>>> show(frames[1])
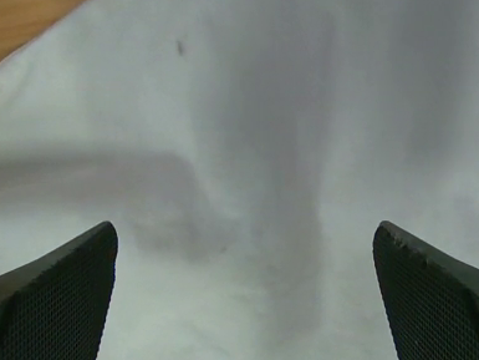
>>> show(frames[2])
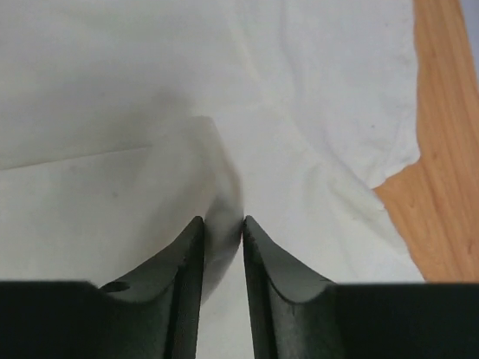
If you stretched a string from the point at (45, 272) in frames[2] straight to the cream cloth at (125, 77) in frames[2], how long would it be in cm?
Somewhere around 9.2 cm.
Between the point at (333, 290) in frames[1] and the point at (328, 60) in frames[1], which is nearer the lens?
The point at (328, 60) in frames[1].
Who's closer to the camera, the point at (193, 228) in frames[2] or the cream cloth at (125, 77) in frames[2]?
Going with the point at (193, 228) in frames[2].
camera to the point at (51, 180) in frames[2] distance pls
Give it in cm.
Maybe 13.6 cm.
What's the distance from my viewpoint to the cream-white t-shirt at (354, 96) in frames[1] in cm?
The depth is 17.0 cm.
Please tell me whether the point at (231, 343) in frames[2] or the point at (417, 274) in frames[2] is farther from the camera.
The point at (417, 274) in frames[2] is the farther one.
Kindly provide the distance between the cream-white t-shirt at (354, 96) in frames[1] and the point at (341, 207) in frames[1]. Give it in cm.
The distance is about 4.7 cm.
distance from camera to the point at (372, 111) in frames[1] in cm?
Estimated at 17.1 cm.
